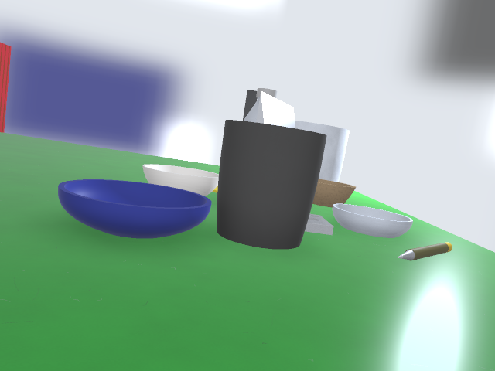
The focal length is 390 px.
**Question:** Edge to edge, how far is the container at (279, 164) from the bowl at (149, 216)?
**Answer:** about 0.01 m

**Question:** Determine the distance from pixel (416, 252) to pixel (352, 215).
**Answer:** about 0.11 m

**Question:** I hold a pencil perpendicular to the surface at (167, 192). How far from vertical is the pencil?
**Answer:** about 82 degrees

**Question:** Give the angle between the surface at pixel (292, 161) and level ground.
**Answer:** about 89 degrees

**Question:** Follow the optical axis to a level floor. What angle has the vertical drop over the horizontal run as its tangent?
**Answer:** about 6 degrees

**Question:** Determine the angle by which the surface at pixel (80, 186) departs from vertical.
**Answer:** about 7 degrees

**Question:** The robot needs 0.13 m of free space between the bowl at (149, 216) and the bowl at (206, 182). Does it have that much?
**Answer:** no

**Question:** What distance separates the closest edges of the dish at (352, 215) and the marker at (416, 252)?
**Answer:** about 0.04 m

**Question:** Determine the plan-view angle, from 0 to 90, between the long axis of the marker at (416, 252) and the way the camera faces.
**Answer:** about 46 degrees

